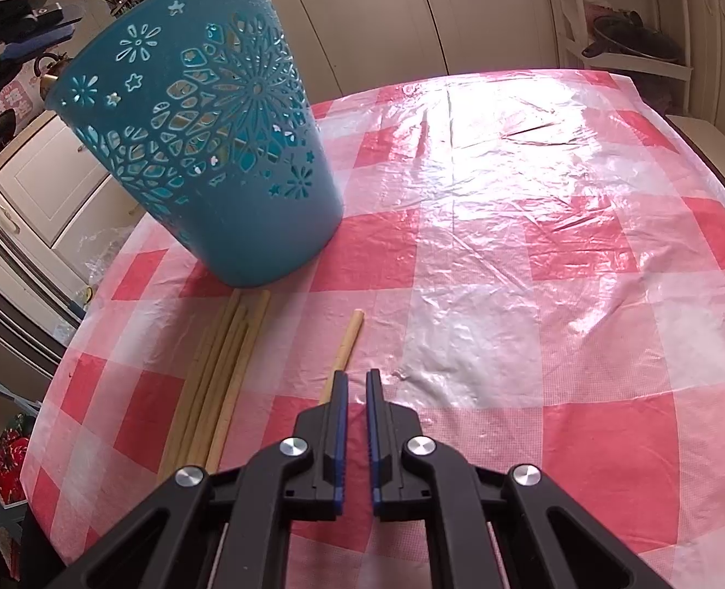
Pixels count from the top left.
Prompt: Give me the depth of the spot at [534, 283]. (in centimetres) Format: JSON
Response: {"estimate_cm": 13}

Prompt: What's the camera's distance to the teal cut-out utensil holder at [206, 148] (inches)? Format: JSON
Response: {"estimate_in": 5}

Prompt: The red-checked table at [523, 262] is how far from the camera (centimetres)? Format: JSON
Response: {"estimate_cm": 14}

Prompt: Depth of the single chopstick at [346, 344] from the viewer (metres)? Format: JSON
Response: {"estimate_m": 0.15}

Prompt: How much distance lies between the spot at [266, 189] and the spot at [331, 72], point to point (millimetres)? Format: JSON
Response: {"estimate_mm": 1074}

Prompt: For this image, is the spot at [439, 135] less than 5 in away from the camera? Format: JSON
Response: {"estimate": false}

